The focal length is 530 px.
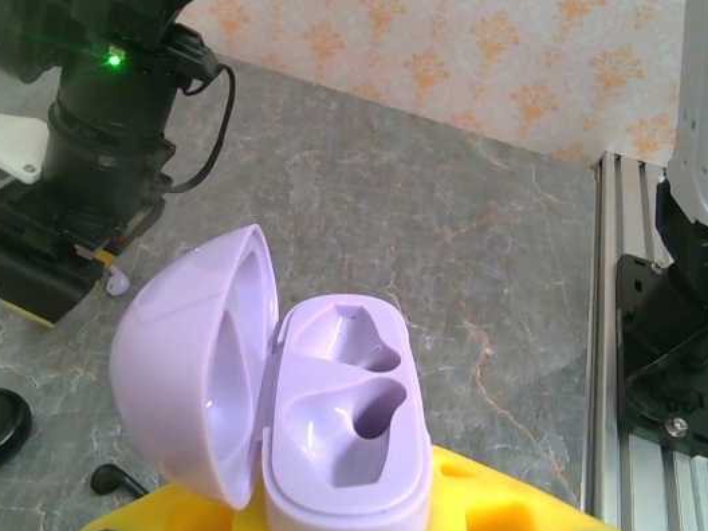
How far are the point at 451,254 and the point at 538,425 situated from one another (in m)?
0.172

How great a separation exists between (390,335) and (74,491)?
279 mm

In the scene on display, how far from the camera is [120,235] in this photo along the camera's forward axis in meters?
0.309

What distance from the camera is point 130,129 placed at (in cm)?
27.5

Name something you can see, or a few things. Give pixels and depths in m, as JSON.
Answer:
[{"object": "lilac charging case", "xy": [347, 440], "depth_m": 0.068}]

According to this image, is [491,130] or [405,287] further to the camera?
[491,130]

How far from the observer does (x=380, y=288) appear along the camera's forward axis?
1.415 feet

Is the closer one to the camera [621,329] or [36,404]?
[36,404]

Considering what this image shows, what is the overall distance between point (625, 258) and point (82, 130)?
1.516 ft

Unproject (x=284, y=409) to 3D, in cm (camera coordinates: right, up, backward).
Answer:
(-0.9, -1.8, -6.5)

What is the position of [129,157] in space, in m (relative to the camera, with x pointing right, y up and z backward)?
(-0.122, 0.059, -0.285)

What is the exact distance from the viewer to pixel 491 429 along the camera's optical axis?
351mm

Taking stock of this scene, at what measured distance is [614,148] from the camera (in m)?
0.663

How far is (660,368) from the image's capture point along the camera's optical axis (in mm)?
393

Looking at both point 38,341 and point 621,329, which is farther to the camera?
point 621,329

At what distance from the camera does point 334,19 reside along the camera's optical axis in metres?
0.680

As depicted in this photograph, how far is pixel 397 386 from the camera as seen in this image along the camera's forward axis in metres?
0.071

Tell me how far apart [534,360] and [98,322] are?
32.0 centimetres
